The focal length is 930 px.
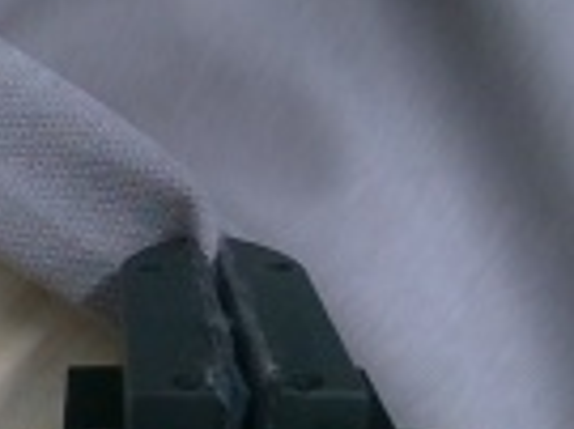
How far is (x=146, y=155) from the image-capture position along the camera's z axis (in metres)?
0.10

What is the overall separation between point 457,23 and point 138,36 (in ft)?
0.14

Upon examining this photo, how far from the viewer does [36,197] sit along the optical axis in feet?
0.31

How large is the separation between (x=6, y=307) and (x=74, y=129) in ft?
0.09

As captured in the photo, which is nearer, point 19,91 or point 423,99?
point 19,91

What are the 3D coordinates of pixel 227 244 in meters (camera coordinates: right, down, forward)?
(-0.007, 0.003, 0.100)

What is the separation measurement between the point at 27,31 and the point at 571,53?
70mm

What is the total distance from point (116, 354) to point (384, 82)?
53 mm

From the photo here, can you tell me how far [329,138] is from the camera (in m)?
0.12

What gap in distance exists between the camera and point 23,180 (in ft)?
0.31

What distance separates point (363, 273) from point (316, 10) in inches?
1.61

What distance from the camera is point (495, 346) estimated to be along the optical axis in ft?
0.35

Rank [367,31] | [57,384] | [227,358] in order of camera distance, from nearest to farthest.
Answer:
[227,358]
[57,384]
[367,31]

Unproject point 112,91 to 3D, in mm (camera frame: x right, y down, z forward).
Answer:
(-22, -15, 113)

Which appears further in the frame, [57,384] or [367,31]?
[367,31]

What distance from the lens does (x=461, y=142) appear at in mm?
123

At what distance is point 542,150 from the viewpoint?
0.401 feet

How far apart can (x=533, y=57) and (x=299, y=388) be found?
68 millimetres

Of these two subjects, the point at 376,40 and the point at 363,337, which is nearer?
the point at 363,337

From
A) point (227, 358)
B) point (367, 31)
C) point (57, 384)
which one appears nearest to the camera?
point (227, 358)

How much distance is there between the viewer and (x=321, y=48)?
0.411 ft

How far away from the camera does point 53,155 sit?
94mm

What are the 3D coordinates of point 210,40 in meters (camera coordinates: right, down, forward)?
(-0.010, -0.023, 0.121)
